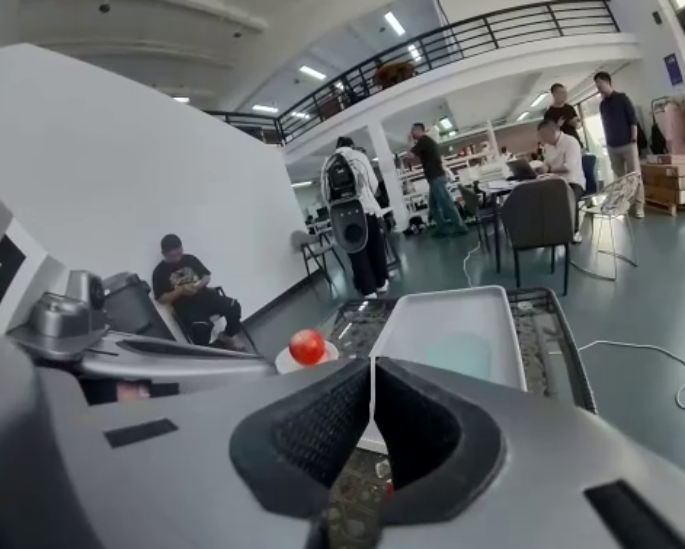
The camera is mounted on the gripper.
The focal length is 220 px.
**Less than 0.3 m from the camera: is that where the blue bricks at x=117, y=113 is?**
No blue bricks in view, so I can't say.

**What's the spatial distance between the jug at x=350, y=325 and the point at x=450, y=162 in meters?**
No jug in view, so I can't say.

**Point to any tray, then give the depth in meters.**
x=448, y=318, 0.45 m

